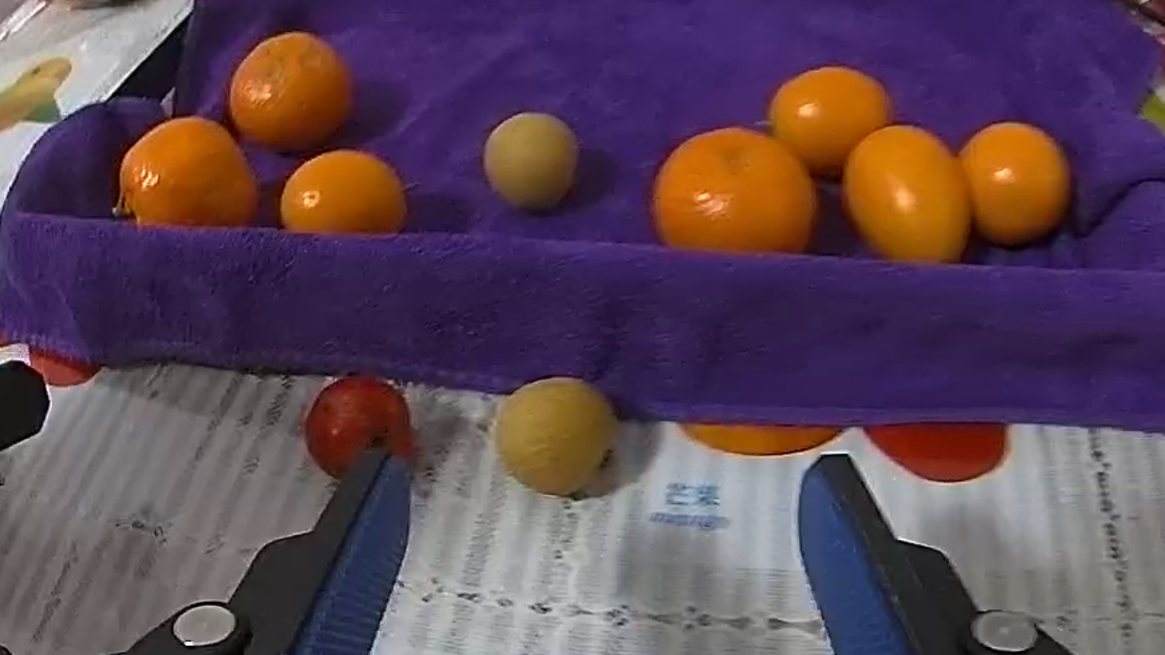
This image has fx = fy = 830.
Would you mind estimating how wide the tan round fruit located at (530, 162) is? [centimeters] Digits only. 2.6
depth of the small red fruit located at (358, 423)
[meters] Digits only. 0.168
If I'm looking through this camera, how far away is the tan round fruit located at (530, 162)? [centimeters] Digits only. 22.3
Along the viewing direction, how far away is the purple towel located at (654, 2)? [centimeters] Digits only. 32.4
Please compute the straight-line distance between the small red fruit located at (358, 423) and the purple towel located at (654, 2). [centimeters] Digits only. 22.1
